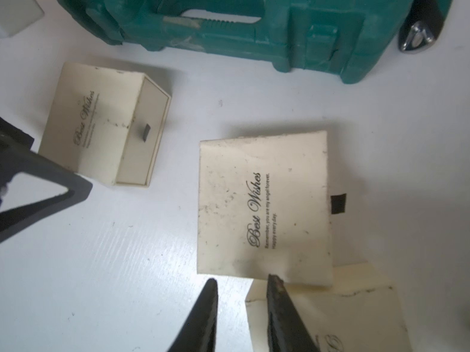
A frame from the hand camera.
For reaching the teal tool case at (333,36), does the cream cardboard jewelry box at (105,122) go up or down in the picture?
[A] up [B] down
[A] up

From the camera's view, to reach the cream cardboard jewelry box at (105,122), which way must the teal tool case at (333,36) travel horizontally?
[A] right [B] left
[B] left

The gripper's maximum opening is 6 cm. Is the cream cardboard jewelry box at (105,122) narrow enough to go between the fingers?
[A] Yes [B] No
[B] No

